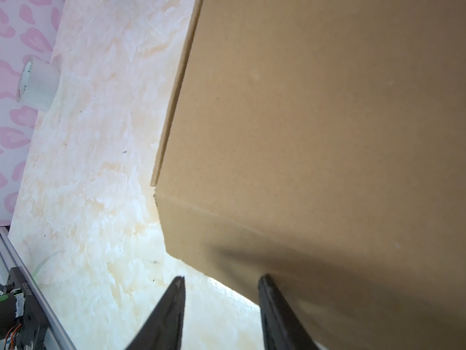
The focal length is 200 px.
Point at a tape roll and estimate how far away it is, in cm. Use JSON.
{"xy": [39, 80], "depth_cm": 40.3}
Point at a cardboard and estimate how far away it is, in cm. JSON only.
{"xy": [328, 169], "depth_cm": 7.6}
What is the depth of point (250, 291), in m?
0.119
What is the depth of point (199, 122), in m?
0.111
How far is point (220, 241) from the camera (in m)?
0.105
